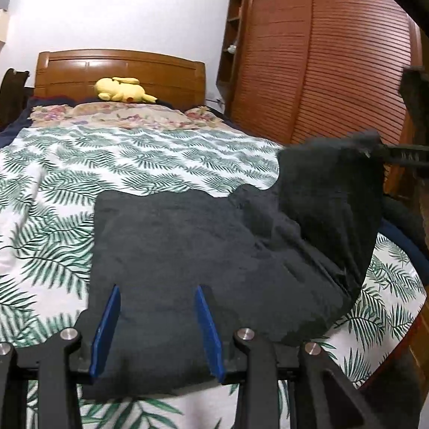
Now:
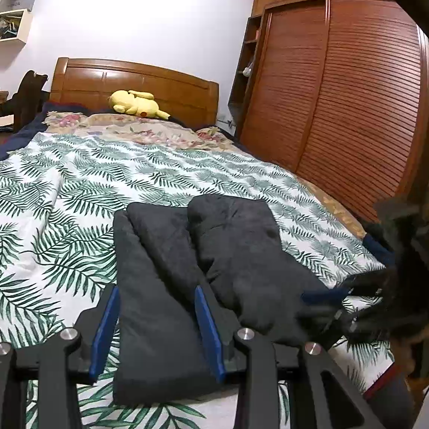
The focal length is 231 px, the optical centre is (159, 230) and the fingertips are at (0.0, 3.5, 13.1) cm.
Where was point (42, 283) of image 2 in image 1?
[20, 277]
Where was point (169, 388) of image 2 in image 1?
[152, 384]
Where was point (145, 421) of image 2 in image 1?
[116, 417]
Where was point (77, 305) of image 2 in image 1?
[53, 298]
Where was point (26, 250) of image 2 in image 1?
[5, 245]
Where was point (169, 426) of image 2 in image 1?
[142, 423]
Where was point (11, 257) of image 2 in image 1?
out of view
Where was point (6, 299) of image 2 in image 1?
out of view
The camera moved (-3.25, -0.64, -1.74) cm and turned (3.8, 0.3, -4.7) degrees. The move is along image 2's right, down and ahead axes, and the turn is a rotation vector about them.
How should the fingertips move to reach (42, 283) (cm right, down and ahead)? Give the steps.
Same point in image 1: (20, 277)
Lens distortion: too large to triangulate
Depth ≈ 25.9 cm
Right of the camera ≈ -14.8 cm
Down from the camera ≈ 6.6 cm
From the fingertips = (right, down, depth) - fingertips = (-14.8, 6.6, 25.9) - (0.0, 3.5, 13.1) = (-14.8, 3.1, 12.8) cm
Between the fingers? no
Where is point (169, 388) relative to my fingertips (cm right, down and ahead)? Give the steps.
Same point in image 1: (152, 384)
Lens distortion: too large to triangulate
Depth ≈ 14.8 cm
Right of the camera ≈ 0.7 cm
Down from the camera ≈ 12.2 cm
From the fingertips = (right, down, depth) - fingertips = (0.7, 12.2, 14.8) - (0.0, 3.5, 13.1) = (0.7, 8.7, 1.7) cm
Between the fingers? no
